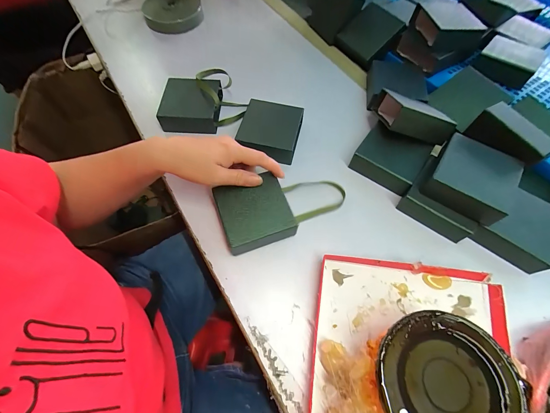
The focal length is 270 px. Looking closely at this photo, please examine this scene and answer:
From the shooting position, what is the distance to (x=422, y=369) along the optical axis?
236 mm

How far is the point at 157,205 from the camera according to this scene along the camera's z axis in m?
1.112

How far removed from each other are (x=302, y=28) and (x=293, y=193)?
38.9 cm

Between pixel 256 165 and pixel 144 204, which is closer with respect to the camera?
pixel 256 165

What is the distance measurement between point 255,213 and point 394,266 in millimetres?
185

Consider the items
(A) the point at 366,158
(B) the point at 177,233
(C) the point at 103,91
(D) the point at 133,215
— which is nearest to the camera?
(A) the point at 366,158

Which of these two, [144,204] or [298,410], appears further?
[144,204]

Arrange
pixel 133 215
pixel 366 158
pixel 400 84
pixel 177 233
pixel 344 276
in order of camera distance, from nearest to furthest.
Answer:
1. pixel 344 276
2. pixel 366 158
3. pixel 400 84
4. pixel 177 233
5. pixel 133 215

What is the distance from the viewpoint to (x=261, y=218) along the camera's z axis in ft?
1.130

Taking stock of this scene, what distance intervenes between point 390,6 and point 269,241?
618mm

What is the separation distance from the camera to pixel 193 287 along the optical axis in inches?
19.79

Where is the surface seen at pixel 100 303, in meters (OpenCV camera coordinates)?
(-0.158, 0.087, 0.241)

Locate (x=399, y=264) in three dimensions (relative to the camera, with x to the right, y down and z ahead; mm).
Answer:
(152, 71, 327)

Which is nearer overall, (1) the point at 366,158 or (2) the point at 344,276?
(2) the point at 344,276

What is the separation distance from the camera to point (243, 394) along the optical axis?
0.431m

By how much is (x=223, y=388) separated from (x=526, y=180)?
59.9 cm

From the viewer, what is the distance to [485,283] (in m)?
0.318

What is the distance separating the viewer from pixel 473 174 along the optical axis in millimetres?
334

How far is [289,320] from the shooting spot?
0.323 m

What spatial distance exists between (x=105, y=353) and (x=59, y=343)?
0.131 ft

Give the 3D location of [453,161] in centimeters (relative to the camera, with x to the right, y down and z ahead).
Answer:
(22.9, -5.8, 34.1)

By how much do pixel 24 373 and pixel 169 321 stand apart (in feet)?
0.916

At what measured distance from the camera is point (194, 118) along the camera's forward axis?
1.364ft
